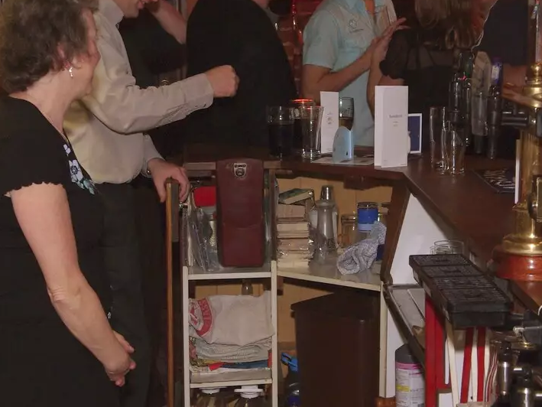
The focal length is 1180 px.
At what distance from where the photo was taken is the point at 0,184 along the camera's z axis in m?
2.66

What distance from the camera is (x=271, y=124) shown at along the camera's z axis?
4.43 metres

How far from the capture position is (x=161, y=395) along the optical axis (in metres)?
5.31

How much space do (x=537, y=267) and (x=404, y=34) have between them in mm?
2427

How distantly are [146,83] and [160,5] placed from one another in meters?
1.27

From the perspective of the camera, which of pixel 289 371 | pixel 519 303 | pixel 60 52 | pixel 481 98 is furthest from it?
pixel 289 371

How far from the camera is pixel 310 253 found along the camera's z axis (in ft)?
14.2

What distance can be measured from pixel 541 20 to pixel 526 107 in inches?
11.6

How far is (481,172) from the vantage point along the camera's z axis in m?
3.89

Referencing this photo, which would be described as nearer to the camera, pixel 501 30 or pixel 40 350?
pixel 40 350

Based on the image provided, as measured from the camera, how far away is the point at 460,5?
15.3ft

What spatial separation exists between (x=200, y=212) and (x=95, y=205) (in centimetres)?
141

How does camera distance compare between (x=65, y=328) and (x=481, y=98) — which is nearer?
(x=65, y=328)

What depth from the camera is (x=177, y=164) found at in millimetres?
4467

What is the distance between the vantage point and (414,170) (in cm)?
400

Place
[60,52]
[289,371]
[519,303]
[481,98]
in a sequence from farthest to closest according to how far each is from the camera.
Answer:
1. [289,371]
2. [481,98]
3. [60,52]
4. [519,303]

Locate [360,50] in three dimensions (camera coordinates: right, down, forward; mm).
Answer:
(374, -637, 4922)

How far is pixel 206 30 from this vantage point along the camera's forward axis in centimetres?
467

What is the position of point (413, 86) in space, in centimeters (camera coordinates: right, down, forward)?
(57, -47, 471)

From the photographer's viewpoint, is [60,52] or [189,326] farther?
[189,326]

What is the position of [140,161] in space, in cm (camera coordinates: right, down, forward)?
(-45, -15, 413)

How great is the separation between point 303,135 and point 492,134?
2.54 ft

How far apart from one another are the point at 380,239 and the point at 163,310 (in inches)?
50.1
